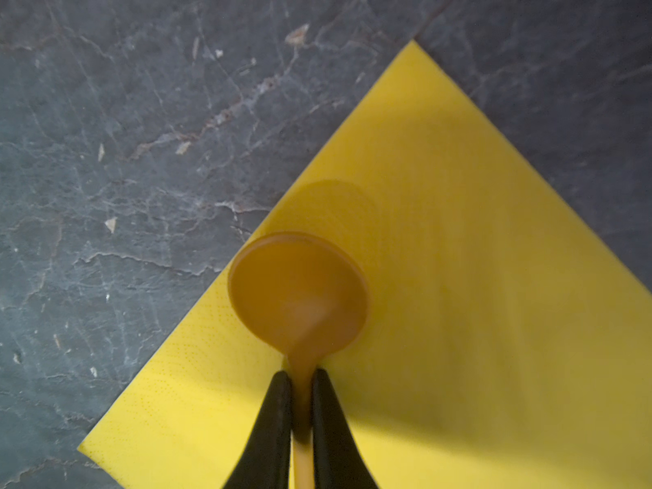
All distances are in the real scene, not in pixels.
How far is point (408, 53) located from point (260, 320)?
8.2 centimetres

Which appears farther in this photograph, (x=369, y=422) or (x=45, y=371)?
(x=45, y=371)

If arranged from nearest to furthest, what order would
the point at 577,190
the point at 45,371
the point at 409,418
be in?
the point at 577,190, the point at 409,418, the point at 45,371

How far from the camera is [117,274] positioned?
0.332 feet

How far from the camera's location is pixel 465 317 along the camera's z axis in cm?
8.5

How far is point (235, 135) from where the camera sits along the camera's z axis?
0.268ft

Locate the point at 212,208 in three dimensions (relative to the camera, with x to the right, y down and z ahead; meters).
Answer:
(-0.038, -0.011, 0.089)

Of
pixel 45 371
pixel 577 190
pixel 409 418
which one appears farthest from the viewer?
pixel 45 371

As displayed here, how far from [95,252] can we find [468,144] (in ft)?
0.436

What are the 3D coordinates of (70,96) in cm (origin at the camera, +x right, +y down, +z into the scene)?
(-8.9, -4.8, 8.6)

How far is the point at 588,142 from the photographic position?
7.1 centimetres

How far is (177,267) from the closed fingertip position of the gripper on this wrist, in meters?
0.059

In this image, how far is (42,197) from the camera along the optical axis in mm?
97

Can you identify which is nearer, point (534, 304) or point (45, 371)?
point (534, 304)

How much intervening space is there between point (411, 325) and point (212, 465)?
10.3 centimetres

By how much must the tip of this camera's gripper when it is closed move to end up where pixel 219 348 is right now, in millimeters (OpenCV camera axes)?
(-31, -10, 6)

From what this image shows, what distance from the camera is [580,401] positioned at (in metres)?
0.087

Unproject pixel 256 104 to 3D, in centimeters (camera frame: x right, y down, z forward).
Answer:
(-2.1, -3.9, 7.9)

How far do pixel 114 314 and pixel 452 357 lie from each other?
0.416 feet

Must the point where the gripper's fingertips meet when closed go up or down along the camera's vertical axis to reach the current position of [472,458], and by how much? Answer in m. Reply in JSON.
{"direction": "down", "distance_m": 0.019}

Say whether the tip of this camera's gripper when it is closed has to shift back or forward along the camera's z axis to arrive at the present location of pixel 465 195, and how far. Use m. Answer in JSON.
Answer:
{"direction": "back", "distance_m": 0.019}

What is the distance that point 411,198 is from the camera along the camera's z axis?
79mm

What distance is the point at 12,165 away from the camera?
9.6cm

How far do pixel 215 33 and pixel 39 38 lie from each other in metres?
0.066

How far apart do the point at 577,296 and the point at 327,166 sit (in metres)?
0.075

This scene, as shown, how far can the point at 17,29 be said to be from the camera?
8.2cm

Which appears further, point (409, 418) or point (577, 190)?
point (409, 418)
